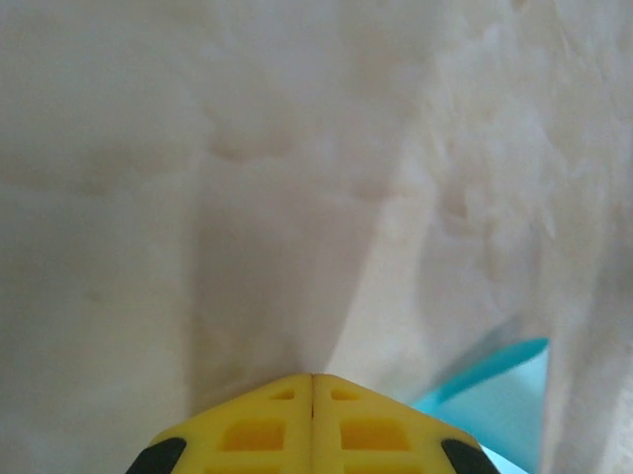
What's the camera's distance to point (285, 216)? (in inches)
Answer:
3.5 inches
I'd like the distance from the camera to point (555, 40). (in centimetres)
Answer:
16.4 centimetres
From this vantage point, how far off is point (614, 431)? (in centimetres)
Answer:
25.2 centimetres
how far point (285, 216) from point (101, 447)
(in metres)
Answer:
0.054 metres
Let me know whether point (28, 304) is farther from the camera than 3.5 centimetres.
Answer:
yep
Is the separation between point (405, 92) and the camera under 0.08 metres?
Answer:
nope
